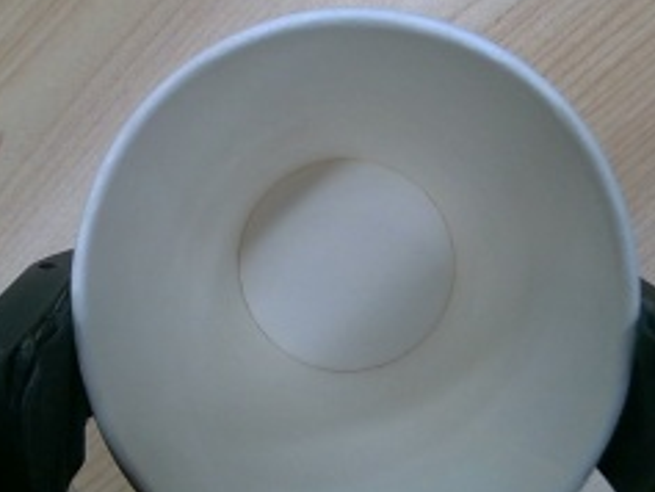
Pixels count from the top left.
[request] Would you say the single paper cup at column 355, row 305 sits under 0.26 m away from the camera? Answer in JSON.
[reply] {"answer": true}
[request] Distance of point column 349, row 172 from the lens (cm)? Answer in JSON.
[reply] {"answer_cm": 14.3}
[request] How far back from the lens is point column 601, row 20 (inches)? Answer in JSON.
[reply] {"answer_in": 6.1}
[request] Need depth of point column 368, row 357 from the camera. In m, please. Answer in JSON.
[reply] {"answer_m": 0.149}
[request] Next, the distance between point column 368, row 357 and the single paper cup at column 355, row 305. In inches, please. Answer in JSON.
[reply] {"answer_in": 0.5}
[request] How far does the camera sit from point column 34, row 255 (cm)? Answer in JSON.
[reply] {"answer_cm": 15.4}
